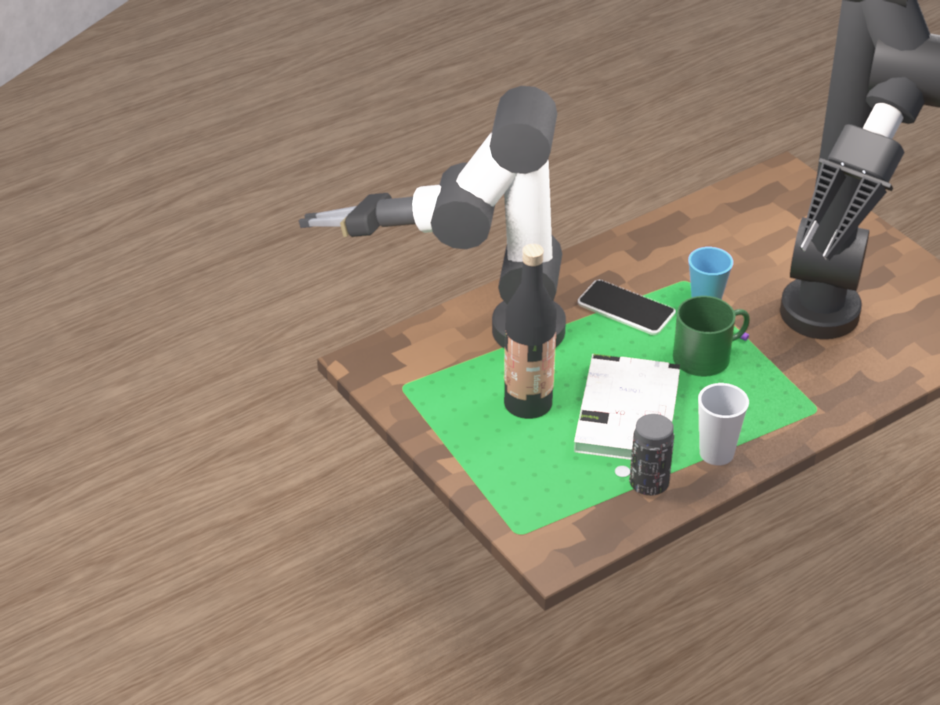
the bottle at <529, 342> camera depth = 2.79m
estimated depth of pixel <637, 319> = 3.06m
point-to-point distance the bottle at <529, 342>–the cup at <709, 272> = 0.46m
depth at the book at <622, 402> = 2.89m
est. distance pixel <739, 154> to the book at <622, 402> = 1.85m
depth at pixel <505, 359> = 2.85m
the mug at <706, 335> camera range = 2.91m
